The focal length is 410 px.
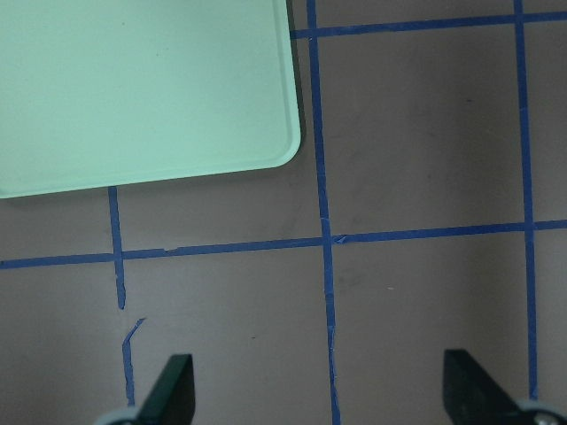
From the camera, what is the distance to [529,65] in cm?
47.1

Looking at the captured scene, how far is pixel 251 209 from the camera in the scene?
48.1 centimetres

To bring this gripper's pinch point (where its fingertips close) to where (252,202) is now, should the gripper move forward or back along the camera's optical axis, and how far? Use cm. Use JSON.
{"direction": "forward", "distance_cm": 32.0}

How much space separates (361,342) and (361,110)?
0.900 feet

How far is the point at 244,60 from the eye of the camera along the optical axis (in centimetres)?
46.7

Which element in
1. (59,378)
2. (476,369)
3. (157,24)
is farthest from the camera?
(59,378)

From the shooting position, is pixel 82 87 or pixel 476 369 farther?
pixel 82 87

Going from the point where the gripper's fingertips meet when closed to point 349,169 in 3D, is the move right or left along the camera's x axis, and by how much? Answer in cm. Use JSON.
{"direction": "right", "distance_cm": 6.3}

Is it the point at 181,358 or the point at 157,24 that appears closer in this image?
the point at 181,358

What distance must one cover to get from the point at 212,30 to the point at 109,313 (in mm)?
351

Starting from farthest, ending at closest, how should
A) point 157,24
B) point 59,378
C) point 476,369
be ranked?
point 59,378 > point 157,24 > point 476,369

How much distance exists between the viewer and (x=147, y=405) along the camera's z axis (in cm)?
11.3

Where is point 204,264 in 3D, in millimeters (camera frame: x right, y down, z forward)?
(-95, 59, 485)

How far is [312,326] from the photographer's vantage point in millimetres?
491

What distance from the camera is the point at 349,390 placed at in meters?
0.50

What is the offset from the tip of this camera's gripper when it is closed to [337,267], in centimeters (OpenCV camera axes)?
(5.1, 0.6, 32.6)

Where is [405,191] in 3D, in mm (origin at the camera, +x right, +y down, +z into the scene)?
(141, -26, 481)

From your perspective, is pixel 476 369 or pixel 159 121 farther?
pixel 159 121

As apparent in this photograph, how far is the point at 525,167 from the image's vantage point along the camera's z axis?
0.48m

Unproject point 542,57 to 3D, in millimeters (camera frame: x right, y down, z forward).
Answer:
(297, -180, 470)

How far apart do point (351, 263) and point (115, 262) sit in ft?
0.91

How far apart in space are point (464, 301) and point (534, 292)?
85mm

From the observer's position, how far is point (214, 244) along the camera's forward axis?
19.04 inches

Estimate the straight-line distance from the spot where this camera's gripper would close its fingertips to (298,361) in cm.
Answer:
35.5

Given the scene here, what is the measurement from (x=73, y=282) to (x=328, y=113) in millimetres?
358

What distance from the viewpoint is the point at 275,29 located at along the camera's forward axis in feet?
1.52

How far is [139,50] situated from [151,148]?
11.1 cm
